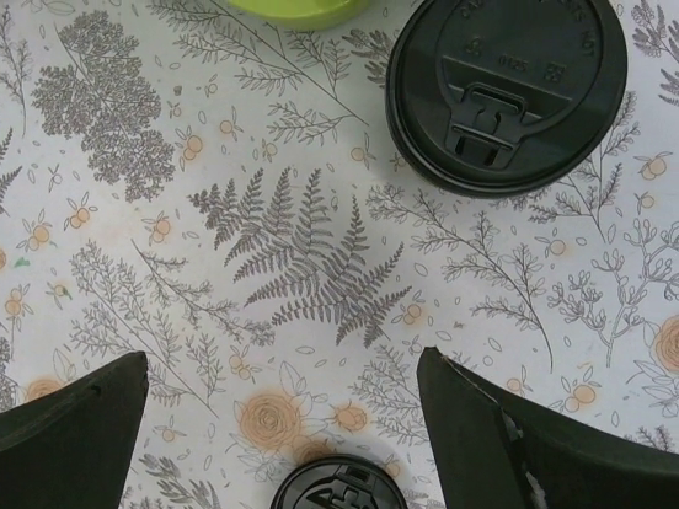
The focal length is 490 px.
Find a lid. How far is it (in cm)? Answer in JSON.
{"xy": [506, 89], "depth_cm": 18.3}
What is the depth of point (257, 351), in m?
0.333
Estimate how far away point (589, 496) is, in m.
0.065
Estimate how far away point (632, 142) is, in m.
0.279
